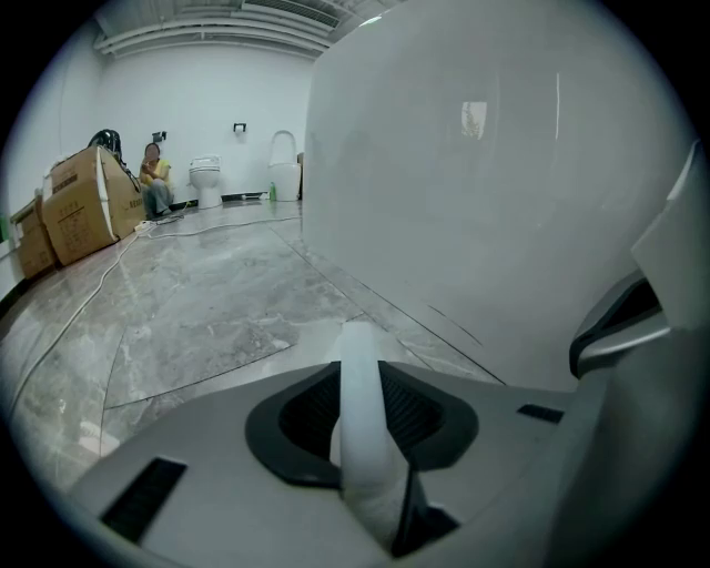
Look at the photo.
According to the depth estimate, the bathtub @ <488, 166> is 13 cm from the camera.
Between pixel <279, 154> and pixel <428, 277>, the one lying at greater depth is pixel <279, 154>.
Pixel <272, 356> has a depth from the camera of 17 cm.
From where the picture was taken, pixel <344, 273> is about 37 cm away.
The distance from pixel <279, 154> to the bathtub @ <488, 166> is 255 cm.
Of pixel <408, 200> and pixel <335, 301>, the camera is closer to pixel <408, 200>.
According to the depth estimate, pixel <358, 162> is 26 cm from the camera.
